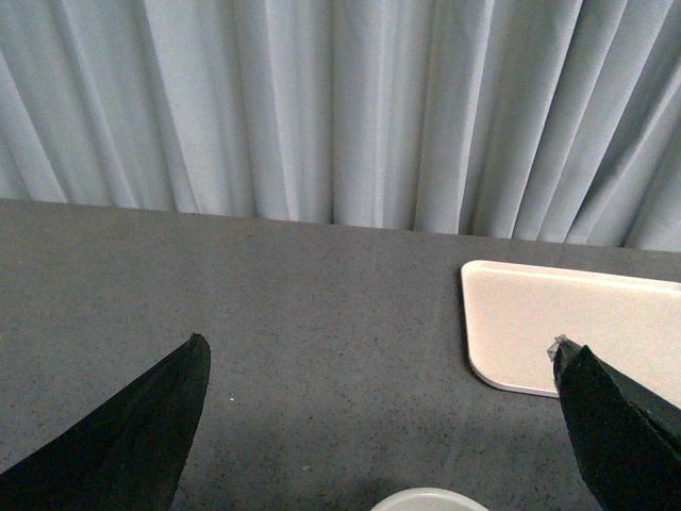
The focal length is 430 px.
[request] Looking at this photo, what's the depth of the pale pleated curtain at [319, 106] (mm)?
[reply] 624 mm
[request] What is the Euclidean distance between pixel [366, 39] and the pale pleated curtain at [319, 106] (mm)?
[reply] 126 mm
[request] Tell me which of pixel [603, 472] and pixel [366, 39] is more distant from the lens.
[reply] pixel [366, 39]
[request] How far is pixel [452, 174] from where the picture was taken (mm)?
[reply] 623 mm
